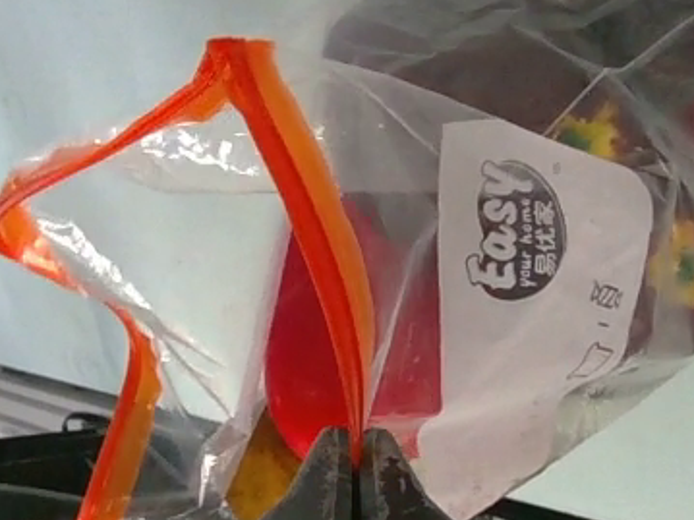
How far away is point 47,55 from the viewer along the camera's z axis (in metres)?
0.590

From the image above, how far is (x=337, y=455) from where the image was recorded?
0.122 metres

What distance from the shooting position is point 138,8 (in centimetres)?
51.1

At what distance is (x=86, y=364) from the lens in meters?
0.691

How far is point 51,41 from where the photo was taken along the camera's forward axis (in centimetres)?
58.2

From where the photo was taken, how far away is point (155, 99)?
1.726 ft

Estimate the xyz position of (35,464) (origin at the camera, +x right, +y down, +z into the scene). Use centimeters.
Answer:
(-11.6, 7.7, 30.5)

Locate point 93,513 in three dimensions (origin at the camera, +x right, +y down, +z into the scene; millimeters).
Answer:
(-81, 81, 261)

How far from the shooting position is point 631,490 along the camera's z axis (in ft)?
1.255

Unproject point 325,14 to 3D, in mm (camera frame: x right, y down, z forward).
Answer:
(-10, -116, 410)

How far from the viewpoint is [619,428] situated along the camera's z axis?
1.233 ft

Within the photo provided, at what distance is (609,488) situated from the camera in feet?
1.279

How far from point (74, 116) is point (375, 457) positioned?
52.5 cm
